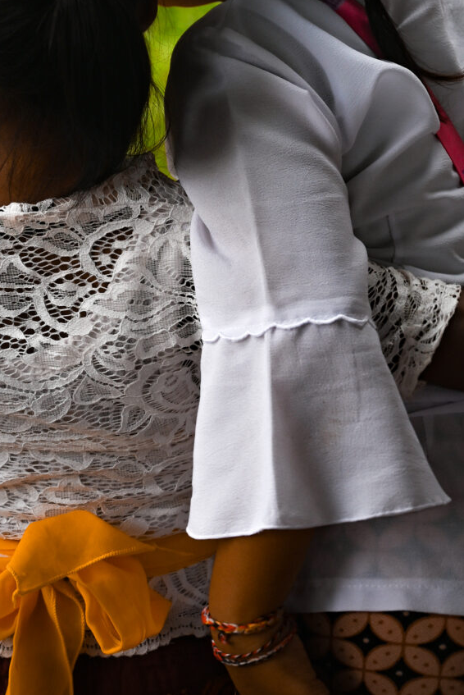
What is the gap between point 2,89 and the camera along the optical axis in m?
1.14

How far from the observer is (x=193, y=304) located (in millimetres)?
1230

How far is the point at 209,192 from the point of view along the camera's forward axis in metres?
1.16

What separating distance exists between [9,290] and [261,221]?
226 mm

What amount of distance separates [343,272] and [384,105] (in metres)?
0.16

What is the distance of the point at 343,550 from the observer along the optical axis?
1.27m

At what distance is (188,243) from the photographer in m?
1.23

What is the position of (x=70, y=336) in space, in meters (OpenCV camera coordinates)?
(-0.13, -0.01, 1.21)

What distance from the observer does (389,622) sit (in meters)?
1.26

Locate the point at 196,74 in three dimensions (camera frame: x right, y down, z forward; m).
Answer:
(-0.03, -0.23, 1.18)

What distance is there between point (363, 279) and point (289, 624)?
299 mm

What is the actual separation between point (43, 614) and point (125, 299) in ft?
1.03

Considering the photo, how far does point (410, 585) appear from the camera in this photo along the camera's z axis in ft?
4.12

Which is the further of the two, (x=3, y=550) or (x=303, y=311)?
(x=3, y=550)

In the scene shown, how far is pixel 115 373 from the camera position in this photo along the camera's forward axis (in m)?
1.23

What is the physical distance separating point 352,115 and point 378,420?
0.25 meters

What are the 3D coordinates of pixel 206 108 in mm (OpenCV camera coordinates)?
(-21, -193, 1163)

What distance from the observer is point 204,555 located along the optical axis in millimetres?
1382

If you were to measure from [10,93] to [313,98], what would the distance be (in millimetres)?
242

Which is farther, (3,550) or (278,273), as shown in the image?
(3,550)

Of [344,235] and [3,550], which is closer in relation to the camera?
[344,235]
